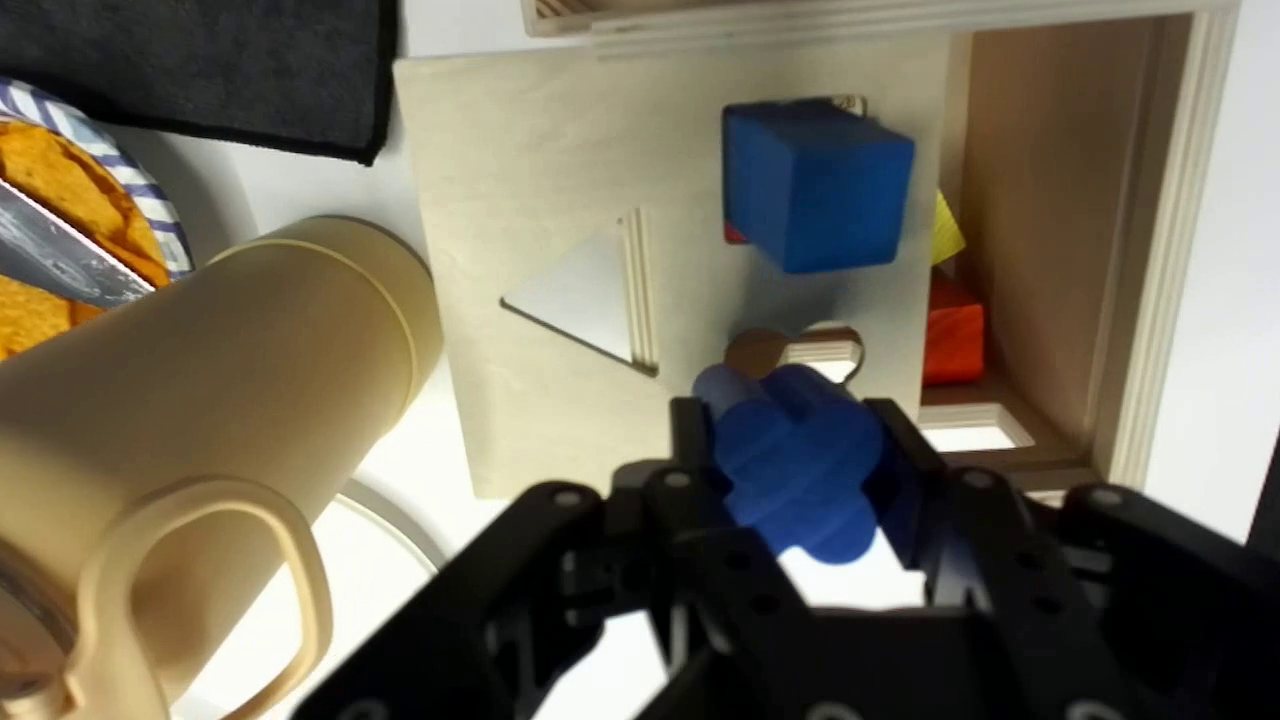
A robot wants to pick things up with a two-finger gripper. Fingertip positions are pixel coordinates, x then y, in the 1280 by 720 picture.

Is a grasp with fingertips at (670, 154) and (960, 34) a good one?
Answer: No

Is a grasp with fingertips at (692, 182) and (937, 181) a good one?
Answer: Yes

